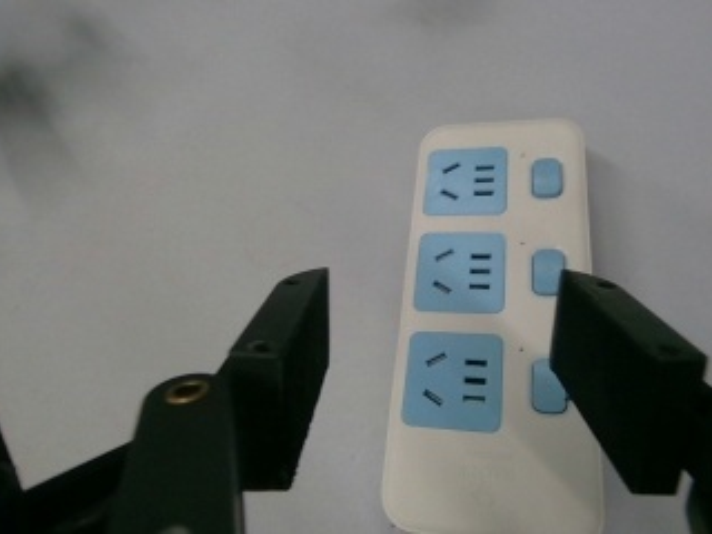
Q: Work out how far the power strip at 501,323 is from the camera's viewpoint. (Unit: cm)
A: 17.2 cm
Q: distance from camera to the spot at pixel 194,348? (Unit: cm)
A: 24.5 cm
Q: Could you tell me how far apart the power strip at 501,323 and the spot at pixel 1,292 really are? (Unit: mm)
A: 297 mm
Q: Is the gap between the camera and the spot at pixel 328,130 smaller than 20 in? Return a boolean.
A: true
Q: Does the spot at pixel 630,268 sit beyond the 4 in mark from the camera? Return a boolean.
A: true
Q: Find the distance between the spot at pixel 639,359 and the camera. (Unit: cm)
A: 7.2 cm
